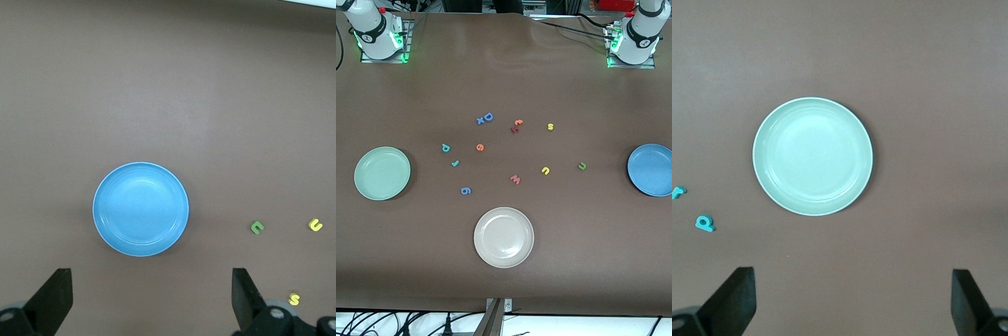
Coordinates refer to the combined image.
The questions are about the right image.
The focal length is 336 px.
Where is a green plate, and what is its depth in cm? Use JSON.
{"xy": [813, 157], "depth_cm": 57.1}
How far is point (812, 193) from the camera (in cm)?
57.8
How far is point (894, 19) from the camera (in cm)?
54.3
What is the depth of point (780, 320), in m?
0.625
